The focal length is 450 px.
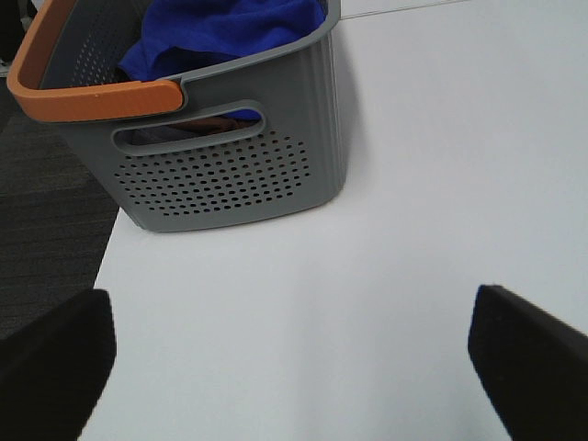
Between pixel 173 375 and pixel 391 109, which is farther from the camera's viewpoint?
pixel 391 109

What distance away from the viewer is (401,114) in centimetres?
53.6

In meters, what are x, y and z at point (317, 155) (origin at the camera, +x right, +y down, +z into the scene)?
(0.022, -0.040, 0.405)

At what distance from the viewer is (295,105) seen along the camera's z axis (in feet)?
1.16

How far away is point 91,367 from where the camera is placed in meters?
0.11

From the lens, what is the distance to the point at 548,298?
1.204 feet

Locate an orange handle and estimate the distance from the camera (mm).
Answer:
[87, 92], 316 mm

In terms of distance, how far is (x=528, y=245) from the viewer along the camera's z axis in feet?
1.31

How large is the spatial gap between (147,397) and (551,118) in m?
0.48

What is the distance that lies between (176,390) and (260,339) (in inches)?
3.05

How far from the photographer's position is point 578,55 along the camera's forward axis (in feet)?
1.80

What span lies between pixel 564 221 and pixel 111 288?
0.43 meters

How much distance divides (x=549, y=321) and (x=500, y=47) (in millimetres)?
575

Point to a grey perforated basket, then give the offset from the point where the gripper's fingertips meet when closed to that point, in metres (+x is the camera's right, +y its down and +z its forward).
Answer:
(240, 175), offset (-0.046, -0.054, 0.284)

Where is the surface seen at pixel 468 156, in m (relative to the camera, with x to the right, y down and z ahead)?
(0.184, -0.046, 0.476)

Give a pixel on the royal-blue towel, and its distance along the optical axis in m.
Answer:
(221, 28), 0.571 m

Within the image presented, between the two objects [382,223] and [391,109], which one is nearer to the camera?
[382,223]

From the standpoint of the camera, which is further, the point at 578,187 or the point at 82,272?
the point at 82,272

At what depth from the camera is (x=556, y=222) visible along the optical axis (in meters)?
0.41

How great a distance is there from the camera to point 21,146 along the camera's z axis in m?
1.92
